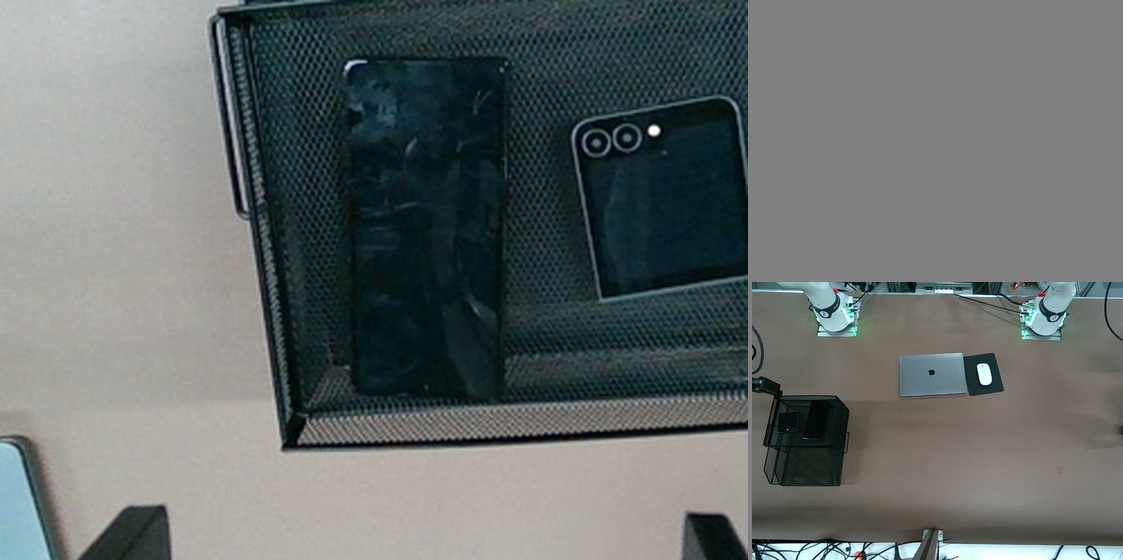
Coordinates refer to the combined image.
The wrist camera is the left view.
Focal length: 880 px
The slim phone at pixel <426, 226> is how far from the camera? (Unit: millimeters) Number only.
386

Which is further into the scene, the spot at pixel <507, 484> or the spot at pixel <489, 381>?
spot at pixel <507, 484>

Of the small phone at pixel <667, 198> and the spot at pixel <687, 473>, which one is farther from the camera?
spot at pixel <687, 473>

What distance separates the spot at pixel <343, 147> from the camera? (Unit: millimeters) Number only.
392

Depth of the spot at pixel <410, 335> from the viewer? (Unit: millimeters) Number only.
403

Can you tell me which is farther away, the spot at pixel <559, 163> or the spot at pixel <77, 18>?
spot at pixel <77, 18>

